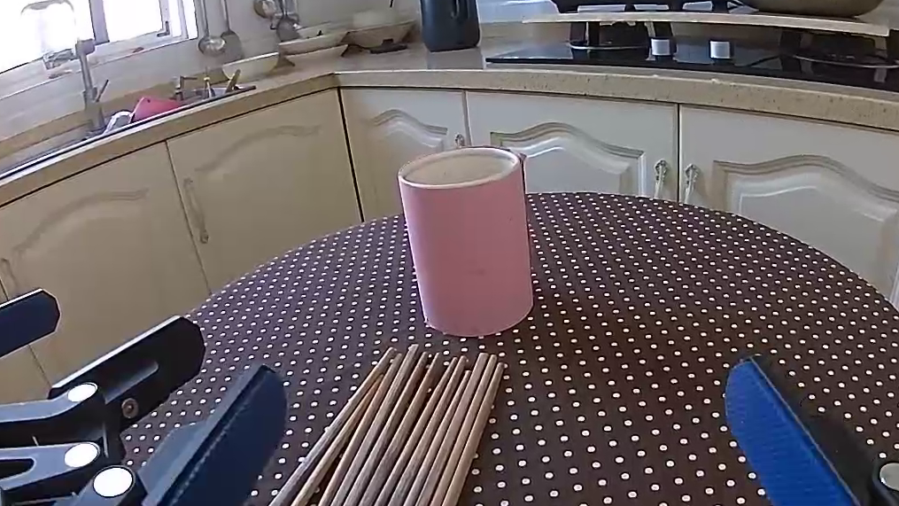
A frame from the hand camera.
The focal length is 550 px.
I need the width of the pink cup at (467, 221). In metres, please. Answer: 0.078 metres
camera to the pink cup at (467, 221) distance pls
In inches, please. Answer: 13.3 inches
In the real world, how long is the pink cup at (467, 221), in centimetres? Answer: 13.4 centimetres
